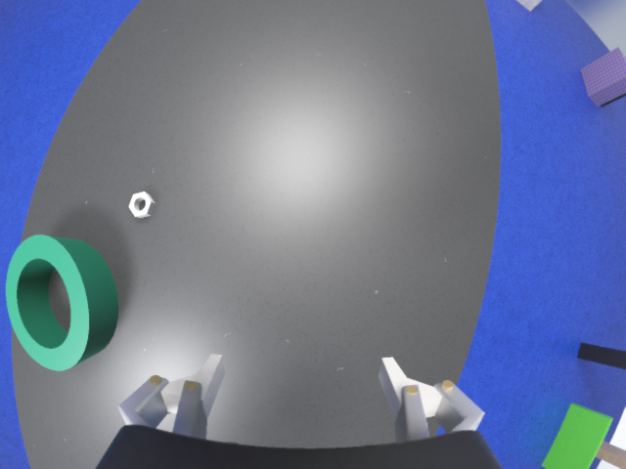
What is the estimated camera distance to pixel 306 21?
0.835 feet

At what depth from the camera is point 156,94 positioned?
0.22 meters

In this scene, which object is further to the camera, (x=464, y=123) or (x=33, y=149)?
(x=33, y=149)

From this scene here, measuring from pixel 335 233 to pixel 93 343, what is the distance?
22.7 centimetres

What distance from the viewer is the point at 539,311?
3.459 feet

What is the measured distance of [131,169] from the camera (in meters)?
0.21

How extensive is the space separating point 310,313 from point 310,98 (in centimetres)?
19.7

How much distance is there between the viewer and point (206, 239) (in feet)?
0.72

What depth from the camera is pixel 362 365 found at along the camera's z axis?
23.0 centimetres

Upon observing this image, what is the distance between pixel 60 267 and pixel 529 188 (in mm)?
1624

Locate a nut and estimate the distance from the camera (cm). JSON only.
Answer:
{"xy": [137, 202], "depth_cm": 20.9}

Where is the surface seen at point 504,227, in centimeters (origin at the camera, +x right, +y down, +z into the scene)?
(85.6, -3.3, 104.7)

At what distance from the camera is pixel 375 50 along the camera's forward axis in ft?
0.86

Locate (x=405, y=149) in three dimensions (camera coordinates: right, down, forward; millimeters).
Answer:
(91, -84, 255)

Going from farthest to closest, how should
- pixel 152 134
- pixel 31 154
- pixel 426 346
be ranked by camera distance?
pixel 31 154, pixel 426 346, pixel 152 134

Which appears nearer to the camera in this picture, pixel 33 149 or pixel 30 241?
pixel 30 241

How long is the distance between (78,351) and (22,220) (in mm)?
1232

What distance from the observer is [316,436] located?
0.22 meters
